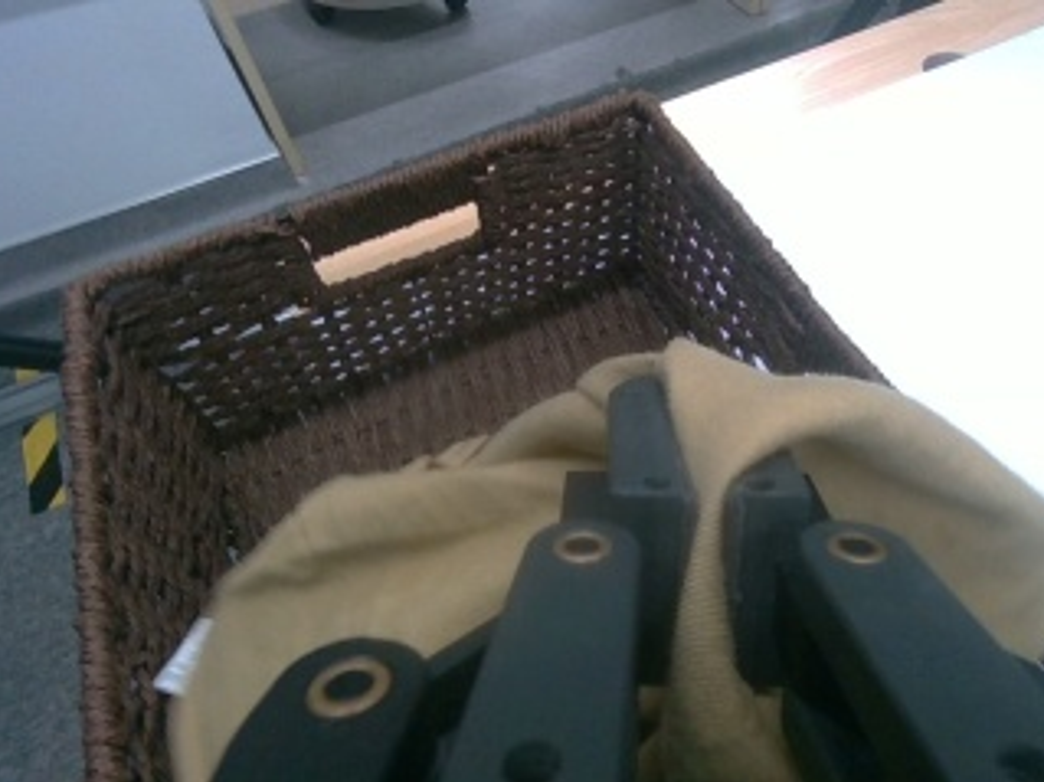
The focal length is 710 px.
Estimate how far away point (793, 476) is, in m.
0.09
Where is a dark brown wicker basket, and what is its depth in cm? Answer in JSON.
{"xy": [260, 381], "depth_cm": 35.4}
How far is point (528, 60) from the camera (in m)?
1.64
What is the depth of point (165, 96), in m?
1.19
